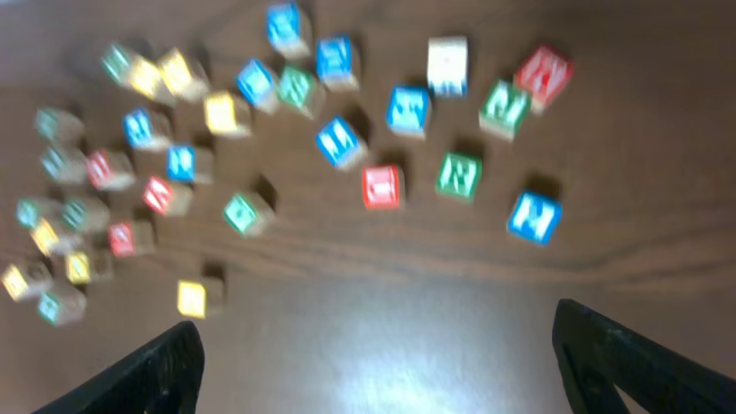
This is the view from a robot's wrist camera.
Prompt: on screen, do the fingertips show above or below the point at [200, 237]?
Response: In the picture, the fingertips are below the point at [200, 237].

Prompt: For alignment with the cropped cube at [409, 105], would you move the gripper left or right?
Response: I'm going with right.

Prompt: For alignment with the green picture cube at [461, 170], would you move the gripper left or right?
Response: I'm going with right.

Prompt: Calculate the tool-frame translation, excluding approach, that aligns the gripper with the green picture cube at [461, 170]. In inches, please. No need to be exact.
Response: It's 3 inches to the right and 1 inch down.

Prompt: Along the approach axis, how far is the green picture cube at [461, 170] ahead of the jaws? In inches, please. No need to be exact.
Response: Estimated 8 inches.

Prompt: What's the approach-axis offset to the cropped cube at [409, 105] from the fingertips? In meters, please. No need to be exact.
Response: About 0.24 meters.

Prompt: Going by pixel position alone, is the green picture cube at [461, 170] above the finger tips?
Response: Yes.

